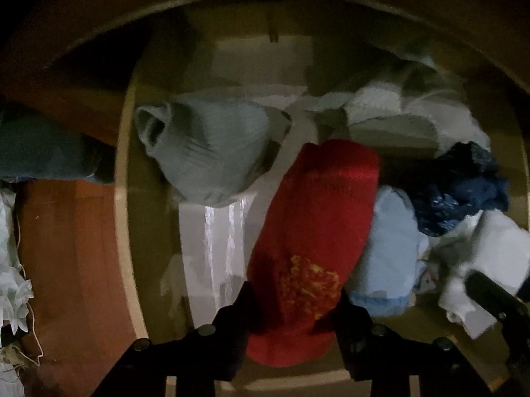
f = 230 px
Along the viewing direction, how far away is the red garment at pixel 318,229 in cm? A rough figure will do. Answer in JSON.
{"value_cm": 9}
Width of the red garment at pixel 318,229 greater than 9 cm? Answer in JSON.
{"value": false}
